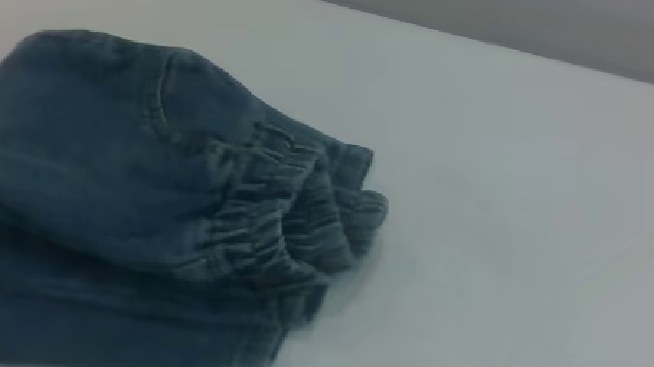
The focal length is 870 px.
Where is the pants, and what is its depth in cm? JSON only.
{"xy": [87, 225], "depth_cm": 47.9}
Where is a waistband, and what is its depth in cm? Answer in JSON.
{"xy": [287, 219], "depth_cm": 48.7}
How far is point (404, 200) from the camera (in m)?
0.611
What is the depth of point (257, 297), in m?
0.505
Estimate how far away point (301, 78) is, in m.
0.689
